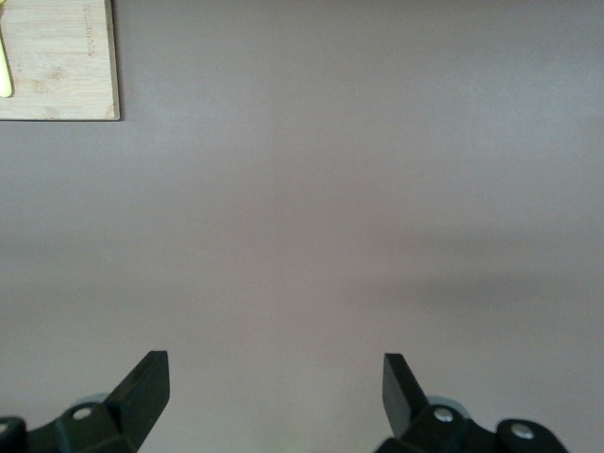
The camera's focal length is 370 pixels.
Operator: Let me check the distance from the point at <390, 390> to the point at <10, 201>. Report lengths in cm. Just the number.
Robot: 68.5
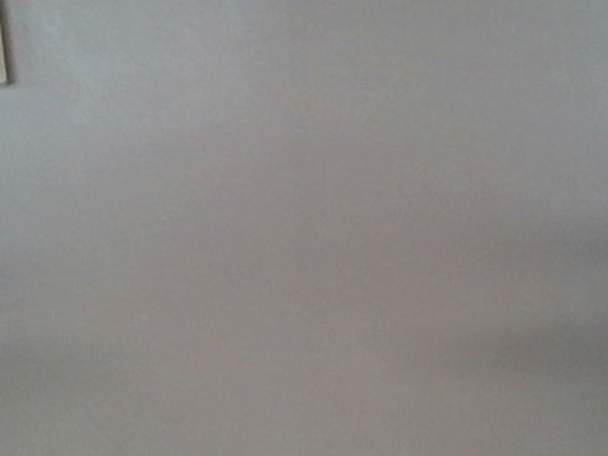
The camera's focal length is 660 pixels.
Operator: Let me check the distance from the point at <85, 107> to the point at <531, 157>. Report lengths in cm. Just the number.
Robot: 36.4
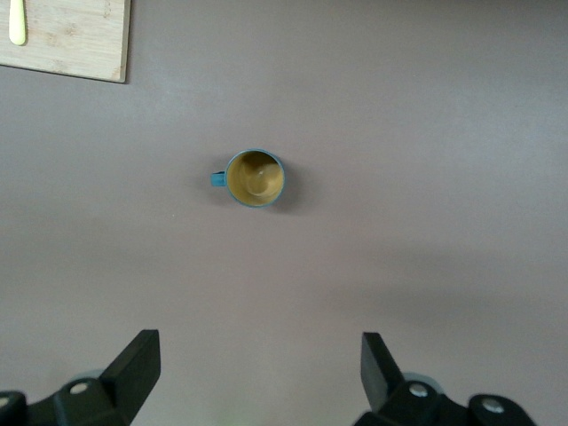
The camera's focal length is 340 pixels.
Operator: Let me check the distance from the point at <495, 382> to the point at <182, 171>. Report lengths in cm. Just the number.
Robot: 66.8
